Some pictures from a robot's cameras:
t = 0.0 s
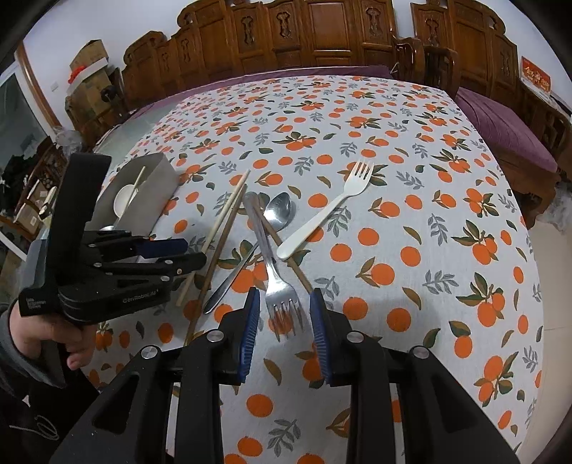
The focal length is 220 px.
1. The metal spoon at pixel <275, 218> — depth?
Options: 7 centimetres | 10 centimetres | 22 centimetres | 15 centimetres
22 centimetres
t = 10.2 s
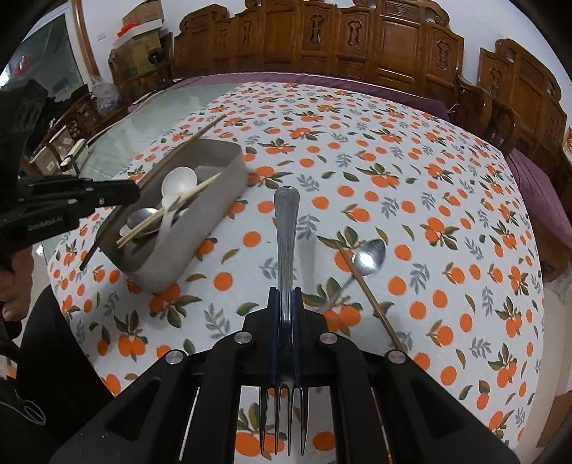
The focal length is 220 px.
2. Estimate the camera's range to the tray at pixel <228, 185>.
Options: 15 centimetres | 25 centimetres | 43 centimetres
25 centimetres
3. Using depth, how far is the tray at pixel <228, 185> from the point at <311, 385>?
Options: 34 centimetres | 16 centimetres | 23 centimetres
23 centimetres
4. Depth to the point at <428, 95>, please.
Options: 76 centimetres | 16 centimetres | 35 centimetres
76 centimetres
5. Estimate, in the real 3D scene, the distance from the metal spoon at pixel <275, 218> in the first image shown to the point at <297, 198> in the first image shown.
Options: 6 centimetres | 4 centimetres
4 centimetres
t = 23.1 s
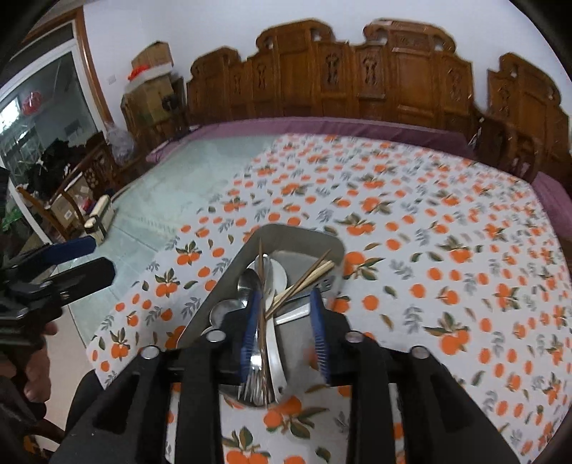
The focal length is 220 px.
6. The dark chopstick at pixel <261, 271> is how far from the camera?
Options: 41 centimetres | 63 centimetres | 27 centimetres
27 centimetres
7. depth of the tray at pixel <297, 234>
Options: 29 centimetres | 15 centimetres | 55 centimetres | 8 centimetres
29 centimetres
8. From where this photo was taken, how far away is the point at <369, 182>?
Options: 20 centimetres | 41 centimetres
41 centimetres
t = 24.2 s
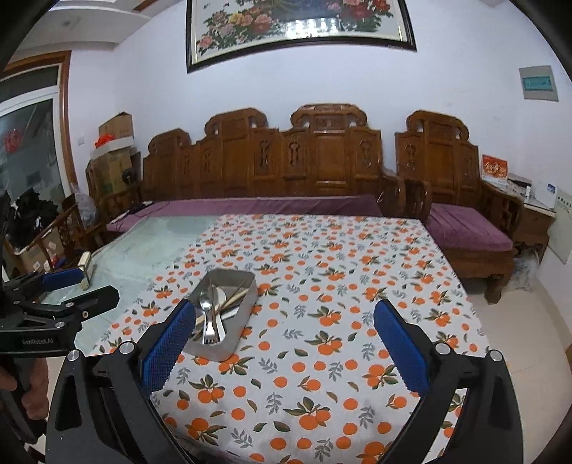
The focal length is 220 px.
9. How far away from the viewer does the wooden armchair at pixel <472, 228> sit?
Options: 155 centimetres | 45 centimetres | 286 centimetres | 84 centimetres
84 centimetres
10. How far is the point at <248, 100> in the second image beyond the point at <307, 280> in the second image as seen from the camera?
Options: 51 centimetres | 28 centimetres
28 centimetres
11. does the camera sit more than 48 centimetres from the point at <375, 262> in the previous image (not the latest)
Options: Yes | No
No
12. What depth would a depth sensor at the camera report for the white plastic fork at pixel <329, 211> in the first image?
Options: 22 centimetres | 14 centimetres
22 centimetres
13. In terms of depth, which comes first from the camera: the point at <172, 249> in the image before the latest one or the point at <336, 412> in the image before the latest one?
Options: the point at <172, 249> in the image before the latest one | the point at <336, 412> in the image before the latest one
the point at <336, 412> in the image before the latest one
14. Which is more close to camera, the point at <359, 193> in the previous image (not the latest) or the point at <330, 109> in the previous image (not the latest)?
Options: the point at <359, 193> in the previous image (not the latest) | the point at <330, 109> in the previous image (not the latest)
the point at <359, 193> in the previous image (not the latest)
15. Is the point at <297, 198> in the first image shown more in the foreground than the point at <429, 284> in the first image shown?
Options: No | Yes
No
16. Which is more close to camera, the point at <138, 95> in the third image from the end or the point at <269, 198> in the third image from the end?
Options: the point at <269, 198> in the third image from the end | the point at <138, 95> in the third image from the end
the point at <269, 198> in the third image from the end
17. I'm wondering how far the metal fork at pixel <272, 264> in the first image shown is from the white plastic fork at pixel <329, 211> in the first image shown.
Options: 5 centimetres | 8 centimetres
8 centimetres
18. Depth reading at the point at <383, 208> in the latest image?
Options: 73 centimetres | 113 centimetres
113 centimetres
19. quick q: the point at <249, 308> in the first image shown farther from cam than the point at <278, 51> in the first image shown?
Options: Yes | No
No
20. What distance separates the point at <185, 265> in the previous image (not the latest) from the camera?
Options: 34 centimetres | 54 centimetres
34 centimetres
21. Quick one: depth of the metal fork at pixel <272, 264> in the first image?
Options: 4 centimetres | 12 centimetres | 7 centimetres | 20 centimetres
20 centimetres
